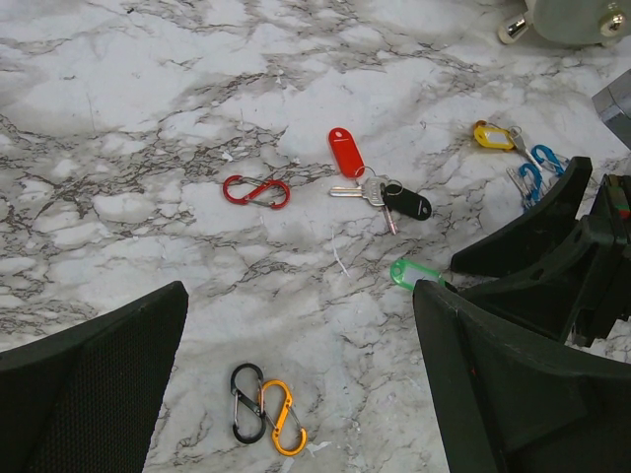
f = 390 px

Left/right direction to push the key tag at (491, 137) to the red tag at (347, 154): left.
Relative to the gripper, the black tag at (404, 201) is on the right.
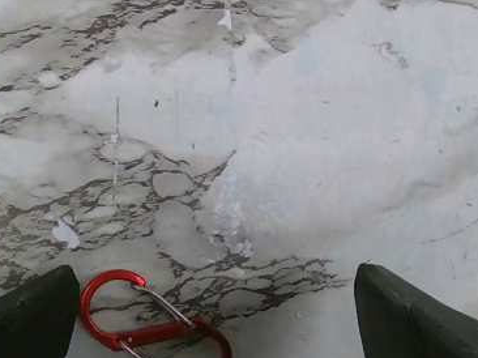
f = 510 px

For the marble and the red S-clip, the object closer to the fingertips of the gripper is the red S-clip.
